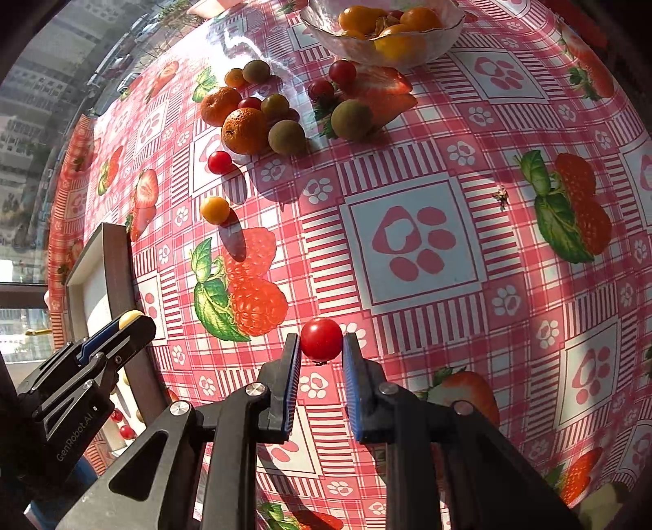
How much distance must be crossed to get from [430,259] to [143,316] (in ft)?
0.602

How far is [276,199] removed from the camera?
16.5cm

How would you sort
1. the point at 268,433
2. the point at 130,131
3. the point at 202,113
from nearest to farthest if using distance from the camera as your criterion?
1. the point at 268,433
2. the point at 202,113
3. the point at 130,131

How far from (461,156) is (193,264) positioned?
8.38 inches

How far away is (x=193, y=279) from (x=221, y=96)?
15.6 centimetres

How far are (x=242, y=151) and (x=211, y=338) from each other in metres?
0.143

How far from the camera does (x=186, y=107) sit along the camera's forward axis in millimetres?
213

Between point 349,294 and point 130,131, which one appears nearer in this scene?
point 349,294

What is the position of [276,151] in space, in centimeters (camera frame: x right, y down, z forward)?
(-3.0, -8.6, 15.2)

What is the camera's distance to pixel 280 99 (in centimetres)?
15.3

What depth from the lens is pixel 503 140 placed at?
11.5cm

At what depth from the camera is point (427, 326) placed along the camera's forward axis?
132 mm

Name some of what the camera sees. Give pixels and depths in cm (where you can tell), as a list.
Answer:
- red cherry tomato (321, 339): 11.4 cm
- glass bowl (326, 29)

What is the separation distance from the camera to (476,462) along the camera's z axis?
0.130 feet

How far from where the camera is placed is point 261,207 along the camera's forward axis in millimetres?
169

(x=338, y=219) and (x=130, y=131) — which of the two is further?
(x=130, y=131)

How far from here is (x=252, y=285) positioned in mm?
169

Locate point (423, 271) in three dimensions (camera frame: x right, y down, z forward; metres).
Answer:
(0.059, -0.004, 0.133)
